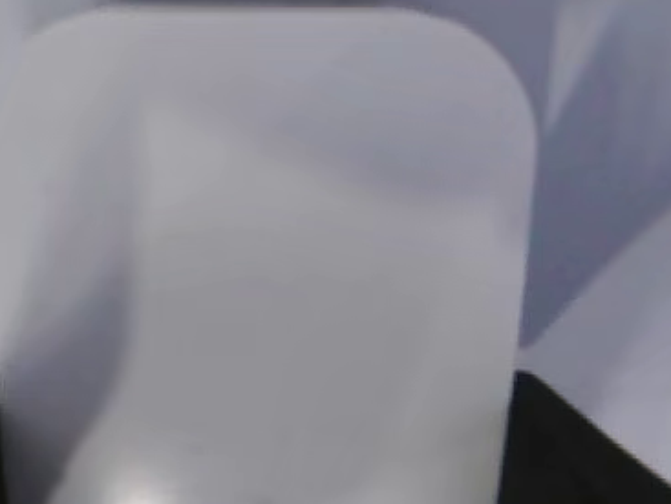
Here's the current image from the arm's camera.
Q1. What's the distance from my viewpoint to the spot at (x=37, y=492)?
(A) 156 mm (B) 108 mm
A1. B

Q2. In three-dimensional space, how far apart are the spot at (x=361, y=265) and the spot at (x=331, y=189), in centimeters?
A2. 1.0 cm

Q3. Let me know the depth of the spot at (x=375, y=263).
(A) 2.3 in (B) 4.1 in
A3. B

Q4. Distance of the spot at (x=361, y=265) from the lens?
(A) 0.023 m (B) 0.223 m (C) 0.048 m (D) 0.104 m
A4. D

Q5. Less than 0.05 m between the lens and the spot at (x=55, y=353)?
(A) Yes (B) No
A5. B

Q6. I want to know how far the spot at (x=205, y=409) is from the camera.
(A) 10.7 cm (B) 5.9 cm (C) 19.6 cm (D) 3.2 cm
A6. A

